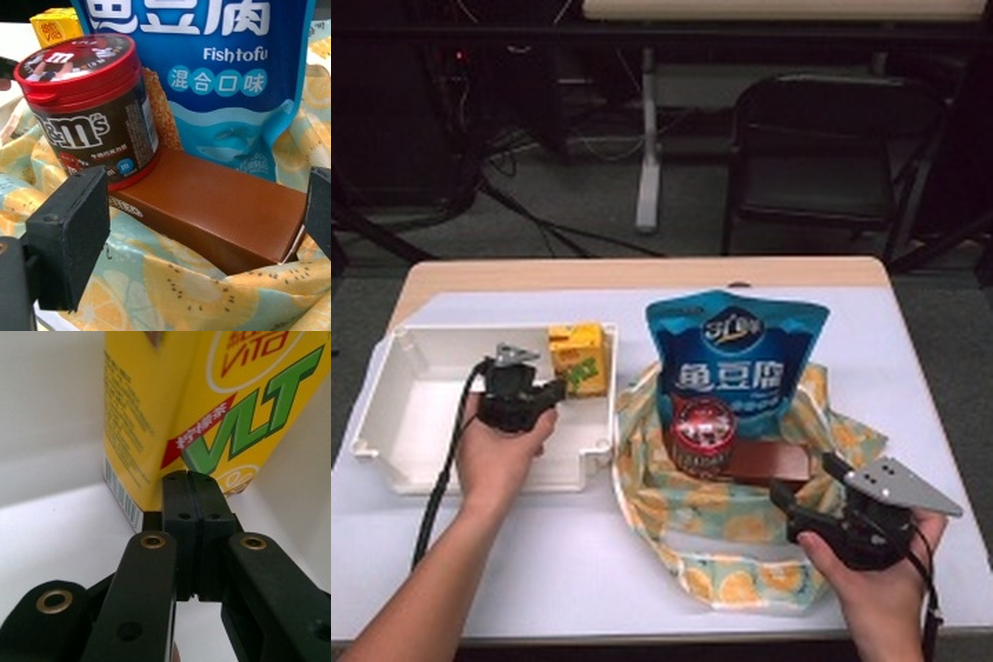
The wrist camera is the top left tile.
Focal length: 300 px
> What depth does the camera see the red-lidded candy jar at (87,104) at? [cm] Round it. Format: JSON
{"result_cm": 14}
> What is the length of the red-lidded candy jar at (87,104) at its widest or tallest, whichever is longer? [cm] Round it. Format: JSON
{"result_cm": 9}
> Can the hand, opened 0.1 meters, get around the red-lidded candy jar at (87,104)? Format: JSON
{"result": true}
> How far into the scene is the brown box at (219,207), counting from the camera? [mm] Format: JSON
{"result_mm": 164}
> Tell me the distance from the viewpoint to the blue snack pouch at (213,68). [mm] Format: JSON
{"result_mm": 172}
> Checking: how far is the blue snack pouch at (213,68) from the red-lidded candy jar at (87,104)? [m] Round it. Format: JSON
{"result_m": 0.07}
